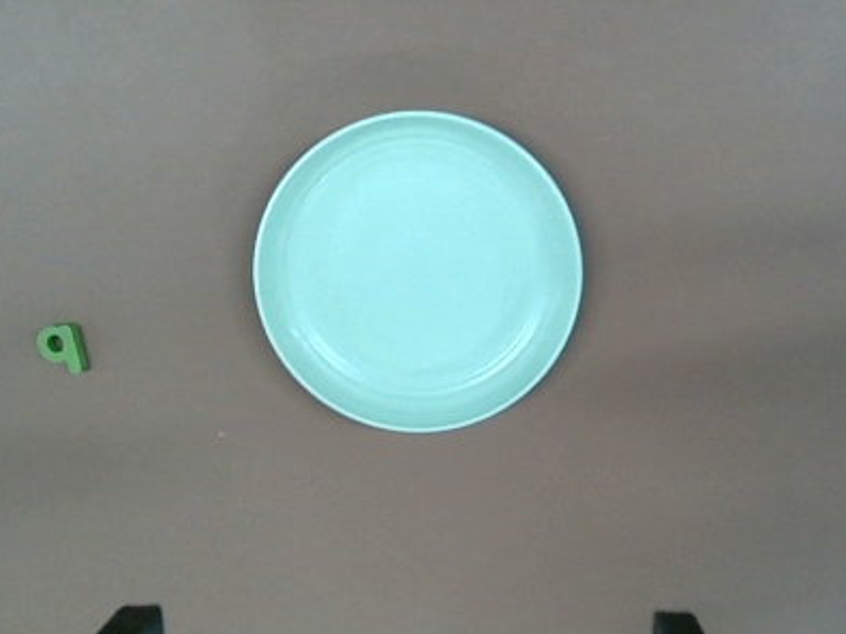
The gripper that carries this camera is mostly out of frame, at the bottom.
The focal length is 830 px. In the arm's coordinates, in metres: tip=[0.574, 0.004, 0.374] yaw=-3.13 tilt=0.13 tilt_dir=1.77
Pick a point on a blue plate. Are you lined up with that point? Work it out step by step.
Blue plate: pixel (418, 262)
Going straight down, the gripper lands at: (432, 284)
Gap right in the picture ≈ -0.008 m
Gap up in the picture ≈ 0.015 m
Picture right, in the arm's axes = (cos(yaw), sin(yaw)) = (cos(-3.13), sin(-3.13)) = (-1.000, -0.012)
Picture up, in the arm's axes = (-sin(yaw), cos(yaw)) = (0.012, -1.000)
Move = gap right * picture right + gap up * picture up = -0.008 * (-1.000, -0.012) + 0.015 * (0.012, -1.000) = (0.008, -0.015) m
Target = tip + move = (0.574, 0.004) + (0.008, -0.015) = (0.582, -0.011) m
Length of the move = sqrt(0.008^2 + (-0.015)^2) = 0.017 m
Lined up (within 0.02 m)? 0.017 < 0.02, so yes
